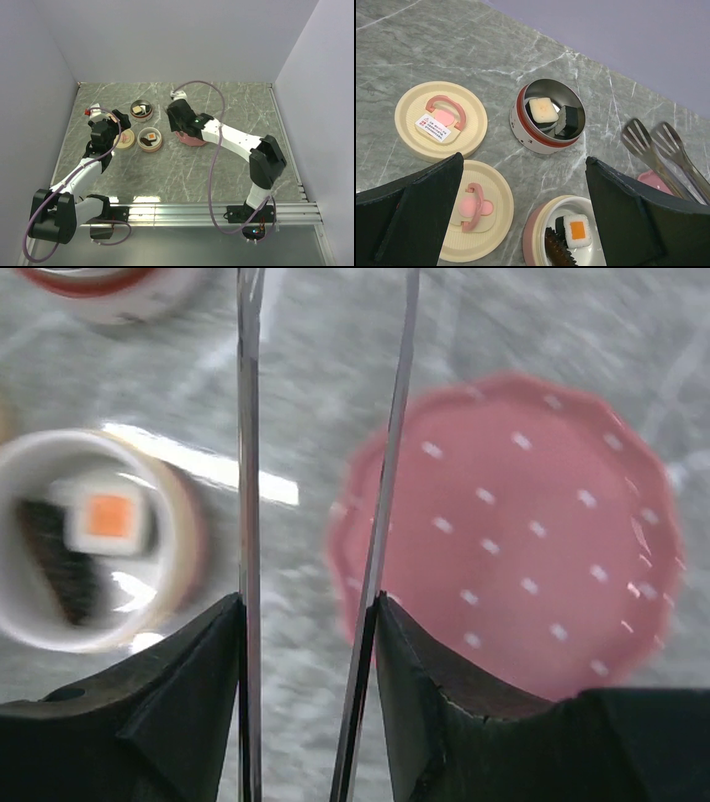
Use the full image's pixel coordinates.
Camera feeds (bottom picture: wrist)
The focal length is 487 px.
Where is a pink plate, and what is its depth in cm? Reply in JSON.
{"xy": [513, 525], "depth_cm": 27.9}
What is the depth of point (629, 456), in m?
0.269
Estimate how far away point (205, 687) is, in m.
0.103
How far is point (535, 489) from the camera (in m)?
0.279
